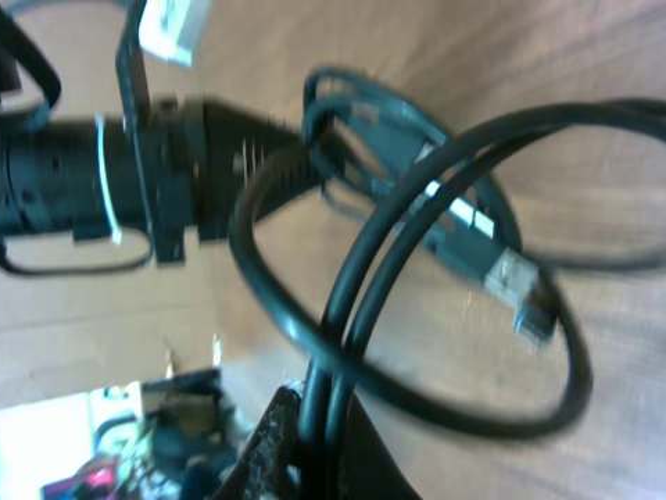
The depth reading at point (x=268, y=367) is 73.7 cm.
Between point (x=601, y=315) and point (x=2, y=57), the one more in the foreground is point (x=2, y=57).
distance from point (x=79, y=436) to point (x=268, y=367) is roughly 404.2 cm
